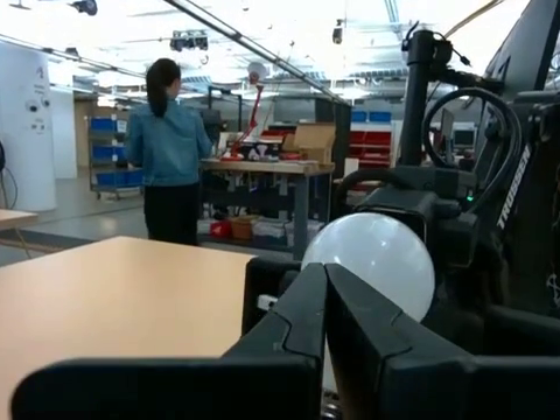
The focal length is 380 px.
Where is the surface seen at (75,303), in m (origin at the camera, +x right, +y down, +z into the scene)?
(-0.409, 0.188, 0.761)

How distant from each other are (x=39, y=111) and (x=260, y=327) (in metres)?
4.85

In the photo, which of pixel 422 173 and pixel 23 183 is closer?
pixel 422 173

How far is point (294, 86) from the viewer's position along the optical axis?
5380mm

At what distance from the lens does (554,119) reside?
403 mm

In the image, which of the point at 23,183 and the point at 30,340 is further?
the point at 23,183

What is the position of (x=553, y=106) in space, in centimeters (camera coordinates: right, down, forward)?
(29.9, -11.3, 40.2)

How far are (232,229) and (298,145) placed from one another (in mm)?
777

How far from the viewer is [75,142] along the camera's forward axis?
5.11 m

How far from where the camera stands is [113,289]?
84.2 cm

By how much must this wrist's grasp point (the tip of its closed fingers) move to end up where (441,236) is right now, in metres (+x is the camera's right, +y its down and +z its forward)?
(0.085, -0.004, 0.118)

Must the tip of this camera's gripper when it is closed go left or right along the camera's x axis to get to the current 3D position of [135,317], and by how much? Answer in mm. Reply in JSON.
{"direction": "left", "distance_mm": 282}

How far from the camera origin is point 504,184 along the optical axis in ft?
1.23

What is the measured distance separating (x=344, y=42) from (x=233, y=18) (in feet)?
4.83

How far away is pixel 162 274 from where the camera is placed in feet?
3.10

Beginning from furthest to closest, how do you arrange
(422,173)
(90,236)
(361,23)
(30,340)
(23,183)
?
1. (361,23)
2. (23,183)
3. (90,236)
4. (30,340)
5. (422,173)

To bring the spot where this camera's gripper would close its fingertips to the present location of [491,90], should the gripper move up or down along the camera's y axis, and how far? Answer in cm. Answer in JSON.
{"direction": "up", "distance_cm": 35.2}

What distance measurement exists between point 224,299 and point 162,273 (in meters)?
0.23

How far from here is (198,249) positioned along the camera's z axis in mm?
1181

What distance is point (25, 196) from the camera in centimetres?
398.8

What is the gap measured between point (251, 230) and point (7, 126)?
2949mm

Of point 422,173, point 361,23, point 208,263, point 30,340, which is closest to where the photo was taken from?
point 422,173

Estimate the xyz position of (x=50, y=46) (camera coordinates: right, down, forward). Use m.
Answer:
(-2.637, -1.886, 4.399)

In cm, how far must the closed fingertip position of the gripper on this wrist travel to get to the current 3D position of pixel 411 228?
12.2

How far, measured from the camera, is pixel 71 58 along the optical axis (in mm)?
4860

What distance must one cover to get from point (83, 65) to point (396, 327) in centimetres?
592.2
